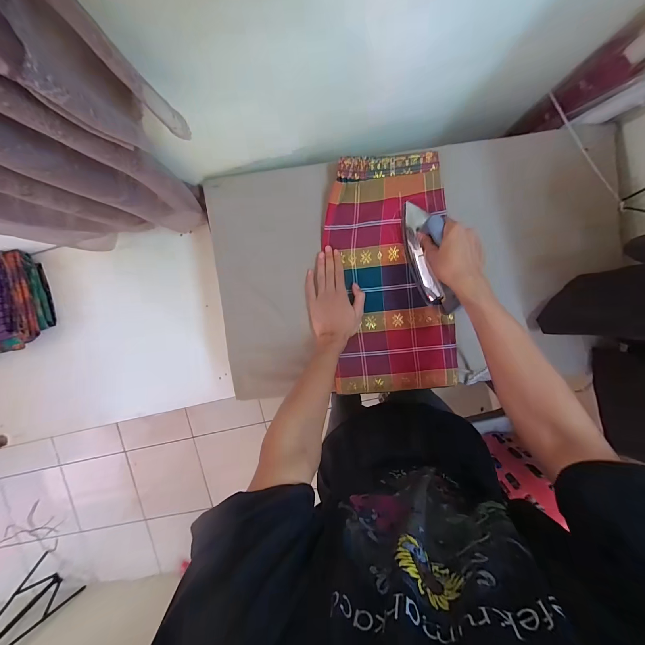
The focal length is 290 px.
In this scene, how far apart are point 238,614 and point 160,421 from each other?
204.9cm

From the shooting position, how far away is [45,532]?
185.8 cm

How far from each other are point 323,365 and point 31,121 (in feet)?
1.480

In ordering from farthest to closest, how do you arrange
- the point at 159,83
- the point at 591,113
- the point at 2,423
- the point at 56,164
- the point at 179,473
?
1. the point at 179,473
2. the point at 2,423
3. the point at 591,113
4. the point at 56,164
5. the point at 159,83

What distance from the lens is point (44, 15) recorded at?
26.6 cm

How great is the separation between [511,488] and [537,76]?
1008 mm

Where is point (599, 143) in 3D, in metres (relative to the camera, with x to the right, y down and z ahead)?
(0.526, -0.340, 0.555)

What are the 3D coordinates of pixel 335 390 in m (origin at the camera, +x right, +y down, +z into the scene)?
(0.028, 0.144, 0.622)

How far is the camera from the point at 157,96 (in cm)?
35.4

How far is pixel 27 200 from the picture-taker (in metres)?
0.463

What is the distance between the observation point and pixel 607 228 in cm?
57.7

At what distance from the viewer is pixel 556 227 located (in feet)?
1.958

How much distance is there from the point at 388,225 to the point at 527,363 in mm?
359

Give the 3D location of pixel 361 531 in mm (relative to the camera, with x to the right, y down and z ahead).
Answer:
(41, 218, 304)

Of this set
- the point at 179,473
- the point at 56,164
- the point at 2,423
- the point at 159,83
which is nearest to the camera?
the point at 159,83

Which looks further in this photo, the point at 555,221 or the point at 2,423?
the point at 2,423

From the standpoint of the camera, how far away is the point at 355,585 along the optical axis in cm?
23.5

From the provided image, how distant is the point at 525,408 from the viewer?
0.357m

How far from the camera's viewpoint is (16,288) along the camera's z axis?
77.0cm

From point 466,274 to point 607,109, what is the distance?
43.5 centimetres

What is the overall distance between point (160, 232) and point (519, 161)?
2.749 ft

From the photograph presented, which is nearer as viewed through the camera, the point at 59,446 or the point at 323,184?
the point at 323,184

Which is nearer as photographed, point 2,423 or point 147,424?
point 2,423
